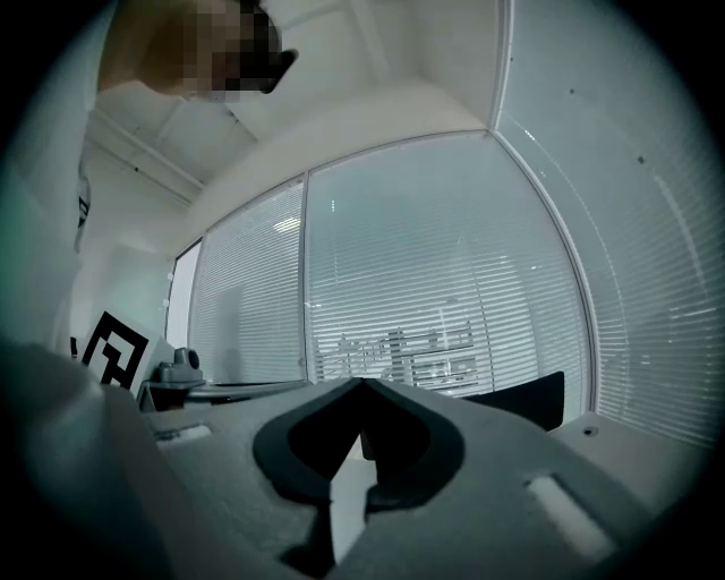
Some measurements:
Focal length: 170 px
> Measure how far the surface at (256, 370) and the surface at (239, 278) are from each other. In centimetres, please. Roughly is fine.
56
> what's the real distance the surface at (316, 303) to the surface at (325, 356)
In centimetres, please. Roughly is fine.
23
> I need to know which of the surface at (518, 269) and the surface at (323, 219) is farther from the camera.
surface at (323, 219)
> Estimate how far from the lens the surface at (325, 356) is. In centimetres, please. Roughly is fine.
66
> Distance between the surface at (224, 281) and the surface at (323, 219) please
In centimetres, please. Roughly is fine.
79
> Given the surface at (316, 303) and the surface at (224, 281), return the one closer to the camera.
surface at (316, 303)
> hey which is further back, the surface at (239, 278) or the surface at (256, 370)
surface at (239, 278)
